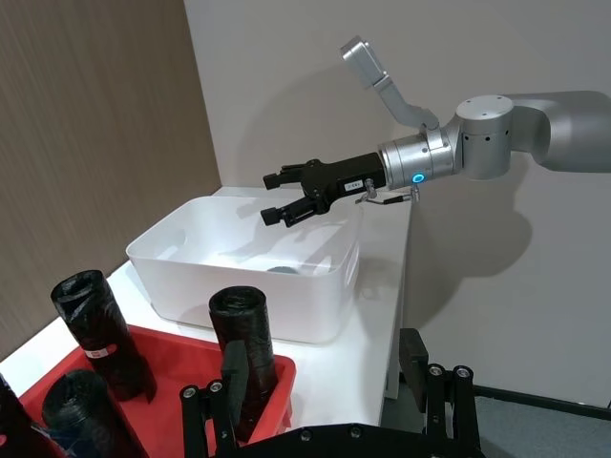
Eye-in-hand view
Comparing pixel x=167, y=267 with pixel x=117, y=278, the nearer to the camera is pixel x=167, y=267.
